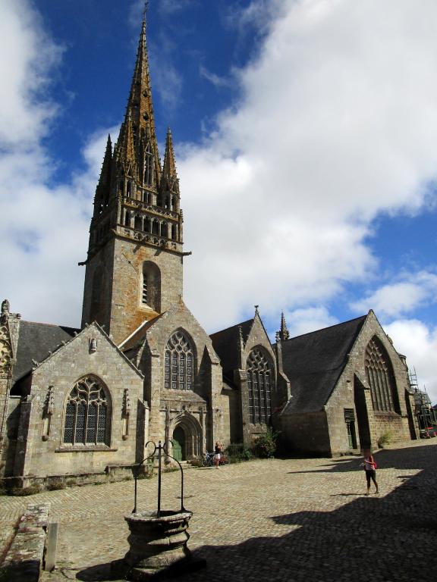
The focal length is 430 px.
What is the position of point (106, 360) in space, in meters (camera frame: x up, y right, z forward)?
(-3.43, -5.52, 21.19)

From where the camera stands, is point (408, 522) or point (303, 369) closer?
point (408, 522)

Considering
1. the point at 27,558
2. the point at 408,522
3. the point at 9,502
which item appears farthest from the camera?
the point at 9,502

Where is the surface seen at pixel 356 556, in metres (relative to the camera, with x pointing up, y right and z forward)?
(-4.61, 2.40, 7.44)

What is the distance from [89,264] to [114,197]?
5.62 meters

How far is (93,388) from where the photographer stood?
67.8ft

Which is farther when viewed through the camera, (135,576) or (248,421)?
(248,421)

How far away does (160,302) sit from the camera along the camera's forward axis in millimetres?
31297

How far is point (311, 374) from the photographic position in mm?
29531

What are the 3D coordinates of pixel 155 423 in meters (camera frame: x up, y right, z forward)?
(-6.99, -3.30, 22.67)

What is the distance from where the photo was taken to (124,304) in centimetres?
2931

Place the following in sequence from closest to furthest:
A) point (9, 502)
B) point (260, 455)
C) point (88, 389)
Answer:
point (9, 502) < point (88, 389) < point (260, 455)

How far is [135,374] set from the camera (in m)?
22.0

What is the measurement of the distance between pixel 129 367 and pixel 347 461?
476 inches

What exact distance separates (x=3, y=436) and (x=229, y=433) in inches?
514

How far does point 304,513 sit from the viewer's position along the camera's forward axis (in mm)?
10750

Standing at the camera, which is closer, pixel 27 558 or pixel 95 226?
pixel 27 558

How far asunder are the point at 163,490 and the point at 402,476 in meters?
8.53

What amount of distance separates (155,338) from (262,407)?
9.07 metres

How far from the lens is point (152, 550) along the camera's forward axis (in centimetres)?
744

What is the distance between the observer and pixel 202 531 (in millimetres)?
9680

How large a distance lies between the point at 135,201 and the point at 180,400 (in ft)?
52.7

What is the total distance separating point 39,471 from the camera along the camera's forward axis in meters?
17.9
